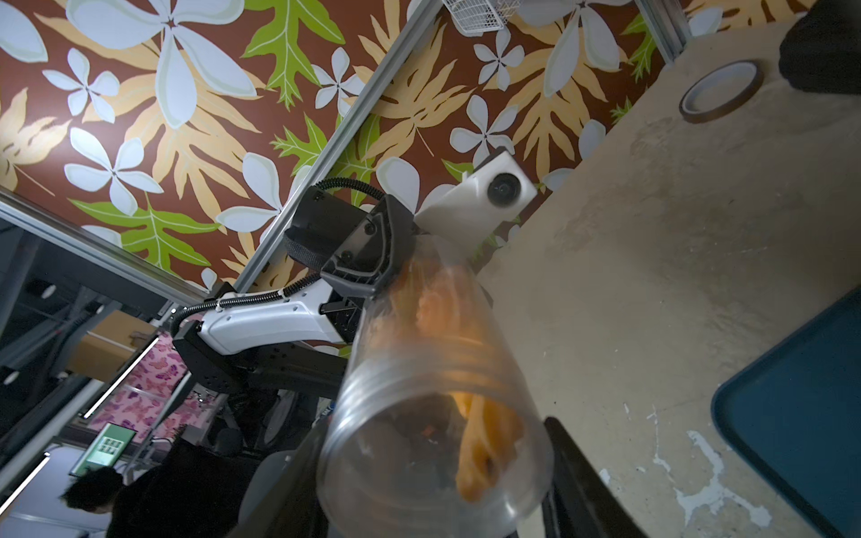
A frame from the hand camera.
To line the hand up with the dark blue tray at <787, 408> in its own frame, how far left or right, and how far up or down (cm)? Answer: Right 29.9 centimeters, then down 12.3 centimeters
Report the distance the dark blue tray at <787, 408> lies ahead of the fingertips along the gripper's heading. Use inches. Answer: 4.6 inches
